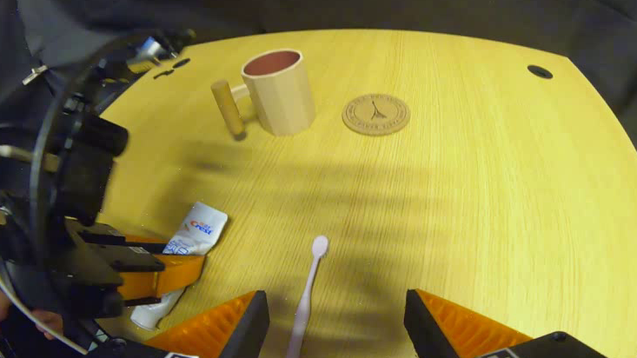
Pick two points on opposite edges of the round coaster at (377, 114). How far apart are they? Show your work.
True size ~ 9.1 cm
Edges: (342, 114), (409, 114)
Apparent size = 409 - 342 = 67 px
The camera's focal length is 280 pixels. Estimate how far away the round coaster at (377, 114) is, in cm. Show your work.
Distance from the camera = focal length * true size / apparent size = 280 * 9.1 / 67 = 38.0 cm
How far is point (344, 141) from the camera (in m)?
0.34
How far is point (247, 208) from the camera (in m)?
0.30
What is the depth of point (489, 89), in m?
0.37
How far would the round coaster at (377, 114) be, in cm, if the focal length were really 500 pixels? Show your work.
Distance from the camera = focal length * true size / apparent size = 500 * 9.1 / 67 = 67.9 cm
